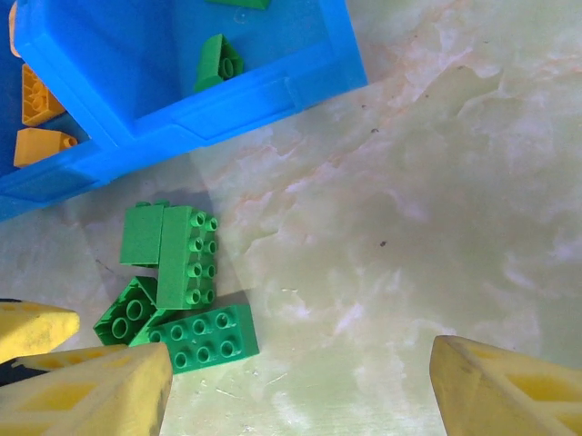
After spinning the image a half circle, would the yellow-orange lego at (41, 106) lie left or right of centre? Right
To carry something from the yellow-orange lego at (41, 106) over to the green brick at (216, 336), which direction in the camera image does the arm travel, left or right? Right
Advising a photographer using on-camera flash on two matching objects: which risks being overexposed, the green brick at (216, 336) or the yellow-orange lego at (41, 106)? The green brick
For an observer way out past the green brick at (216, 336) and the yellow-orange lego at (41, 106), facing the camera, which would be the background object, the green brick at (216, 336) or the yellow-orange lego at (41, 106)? The green brick
